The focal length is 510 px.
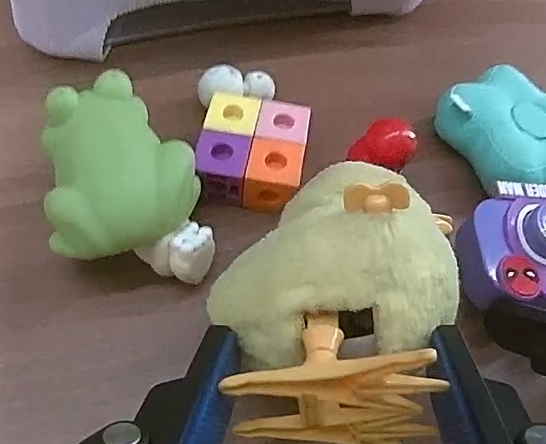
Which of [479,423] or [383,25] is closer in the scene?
[479,423]

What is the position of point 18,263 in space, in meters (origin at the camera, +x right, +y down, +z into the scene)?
(-0.094, 0.016, 0.173)

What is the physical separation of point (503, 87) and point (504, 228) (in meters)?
0.087

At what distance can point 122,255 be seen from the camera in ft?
0.587

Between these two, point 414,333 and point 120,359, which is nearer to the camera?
point 414,333

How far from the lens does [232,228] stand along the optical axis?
0.620 feet

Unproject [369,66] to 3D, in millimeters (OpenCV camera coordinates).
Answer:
(47, -77, 243)

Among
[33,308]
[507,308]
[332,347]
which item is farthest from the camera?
[33,308]

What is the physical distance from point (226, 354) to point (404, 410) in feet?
0.129

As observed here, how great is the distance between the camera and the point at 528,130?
19.9 cm

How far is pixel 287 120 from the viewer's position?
0.642 feet

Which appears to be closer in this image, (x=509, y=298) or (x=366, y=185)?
(x=366, y=185)

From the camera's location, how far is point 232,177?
180 millimetres

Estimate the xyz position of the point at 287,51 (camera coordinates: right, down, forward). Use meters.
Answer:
(0.006, -0.084, 0.243)

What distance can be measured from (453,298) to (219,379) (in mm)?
55

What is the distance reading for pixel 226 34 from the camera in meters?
0.245

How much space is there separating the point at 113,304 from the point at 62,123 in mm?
63

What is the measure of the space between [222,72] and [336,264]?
12.4 cm

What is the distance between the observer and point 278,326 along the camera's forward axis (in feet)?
0.358

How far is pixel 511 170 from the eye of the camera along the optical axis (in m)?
0.187

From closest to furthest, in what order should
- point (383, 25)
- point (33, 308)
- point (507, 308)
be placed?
point (507, 308), point (33, 308), point (383, 25)

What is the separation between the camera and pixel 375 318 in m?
0.108
